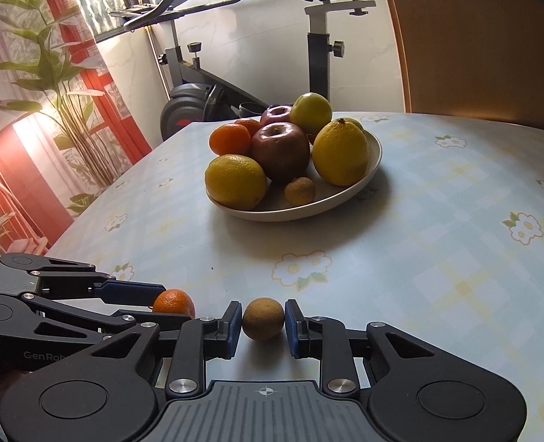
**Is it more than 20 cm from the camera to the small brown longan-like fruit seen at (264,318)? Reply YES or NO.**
NO

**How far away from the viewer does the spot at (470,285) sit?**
14.5 cm

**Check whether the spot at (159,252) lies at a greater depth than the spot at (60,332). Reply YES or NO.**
YES

